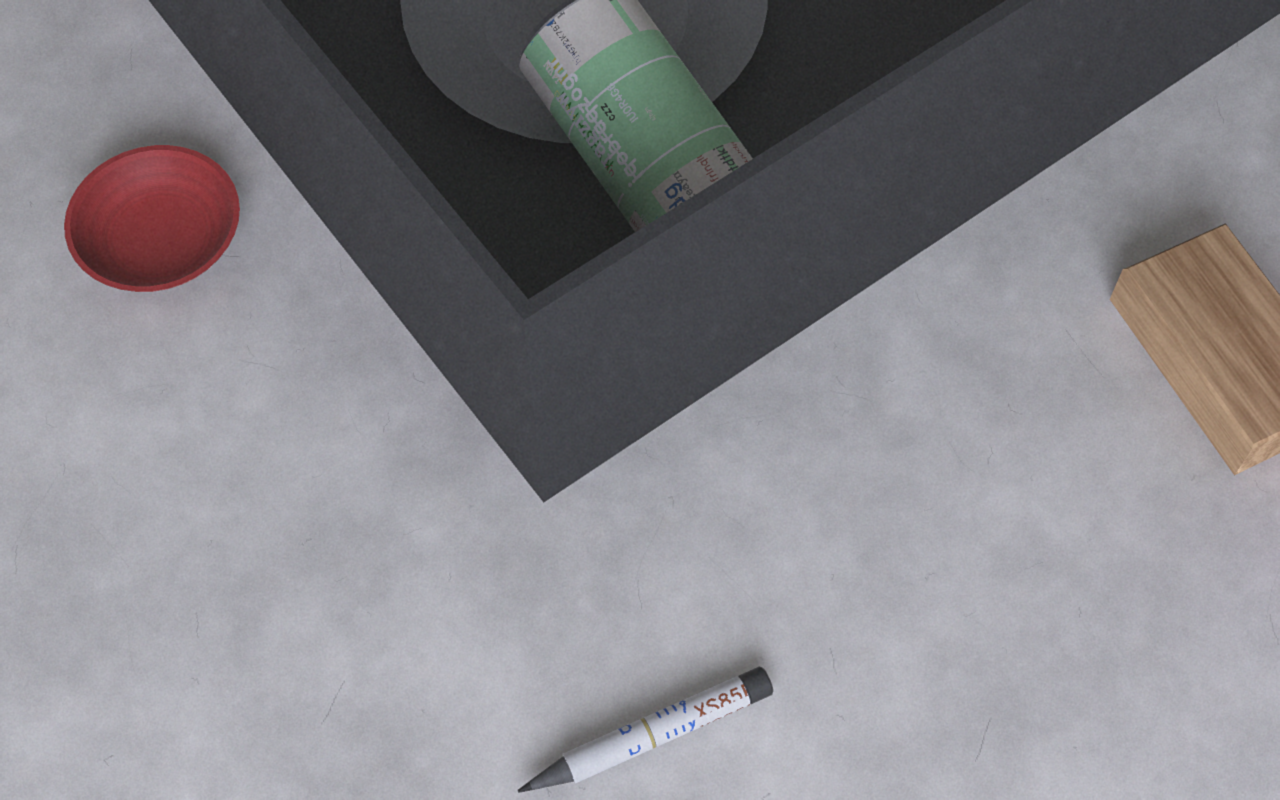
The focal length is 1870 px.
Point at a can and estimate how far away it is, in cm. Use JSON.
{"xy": [629, 106], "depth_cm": 87.1}
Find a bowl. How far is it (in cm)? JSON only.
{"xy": [151, 218], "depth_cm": 93.5}
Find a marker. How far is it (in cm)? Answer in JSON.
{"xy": [655, 730], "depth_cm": 80.3}
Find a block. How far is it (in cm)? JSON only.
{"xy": [1212, 339], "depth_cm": 87.3}
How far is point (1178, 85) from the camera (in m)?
0.979
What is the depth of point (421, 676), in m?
0.829
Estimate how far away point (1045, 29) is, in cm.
82.1
